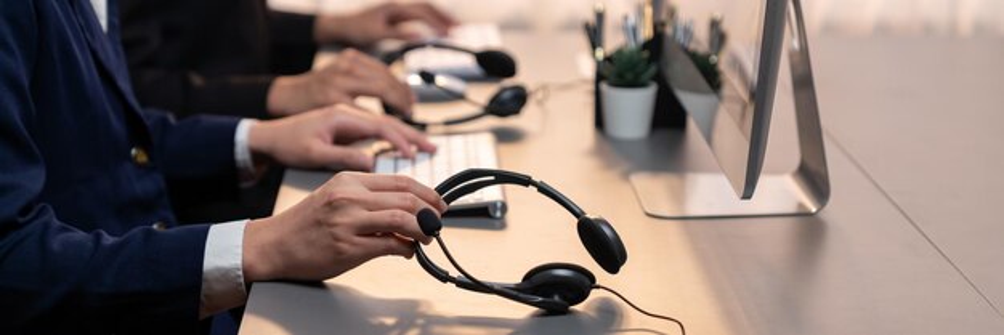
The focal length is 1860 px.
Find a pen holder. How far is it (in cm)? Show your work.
Position in the image: (663, 93)
Endpoints: (594, 82), (676, 95)
Size in the image = sqrt((676 - 594)^2 + (95 - 82)^2) = 83 px
Actual size: about 9.2 cm
Depth = focal length * actual size / size in the image = 1860 * 9.2 / 83 = 206.2 cm
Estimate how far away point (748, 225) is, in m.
1.793
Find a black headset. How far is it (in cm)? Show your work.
Position in the image: (539, 278)
Endpoints: (417, 213), (618, 271)
Size in the image = sqrt((618 - 417)^2 + (271 - 213)^2) = 209 px
Actual size: about 18.1 cm
Depth = focal length * actual size / size in the image = 1860 * 18.1 / 209 = 161.1 cm
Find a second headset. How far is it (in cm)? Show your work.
Position in the image: (489, 66)
Endpoints: (384, 60), (528, 92)
Size in the image = sqrt((528 - 384)^2 + (92 - 60)^2) = 148 px
Actual size: about 16.7 cm
Depth = focal length * actual size / size in the image = 1860 * 16.7 / 148 = 209.9 cm
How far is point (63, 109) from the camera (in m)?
1.759
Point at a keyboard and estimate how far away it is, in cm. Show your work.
Position in the image: (451, 165)
Endpoints: (377, 154), (501, 188)
Size in the image = sqrt((501 - 377)^2 + (188 - 154)^2) = 129 px
Actual size: about 13.2 cm
Depth = focal length * actual size / size in the image = 1860 * 13.2 / 129 = 190.3 cm
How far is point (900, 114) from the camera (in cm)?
213.2
